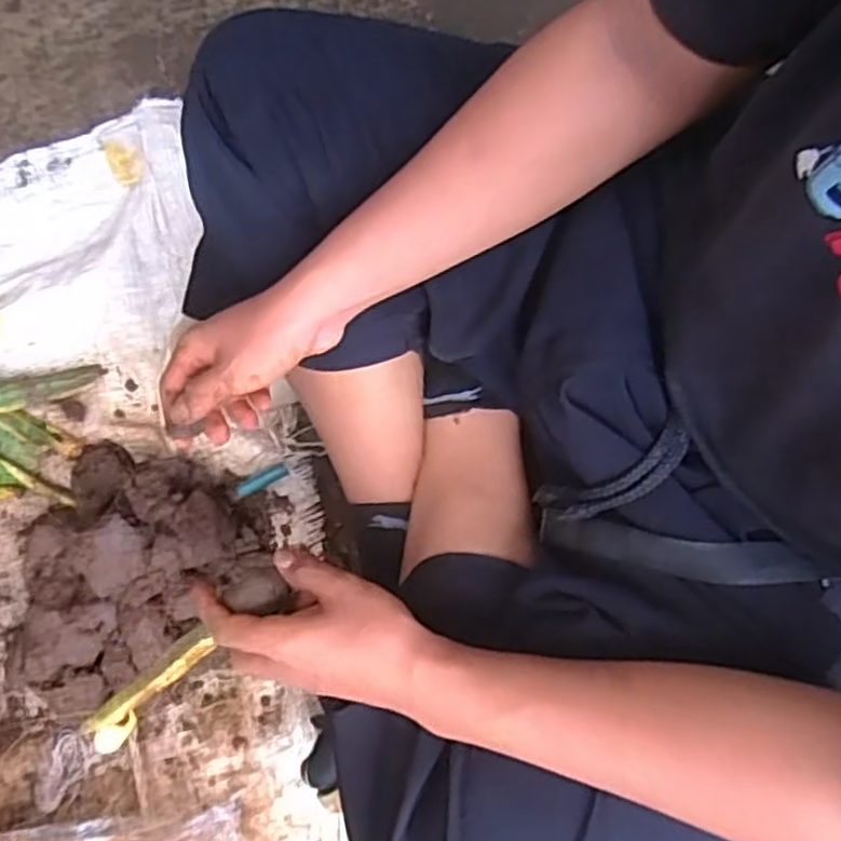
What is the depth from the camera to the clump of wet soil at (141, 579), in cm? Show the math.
Opposite edges: (220, 476), (15, 685)
True size across the view ≈ 24.8 cm
Apparent size = sqrt((220 - 15)^2 + (685 - 476)^2) = 293 px
Focal length ≈ 790 px
Distance = focal length * true size / apparent size = 790 * 24.8 / 293 = 66.9 cm
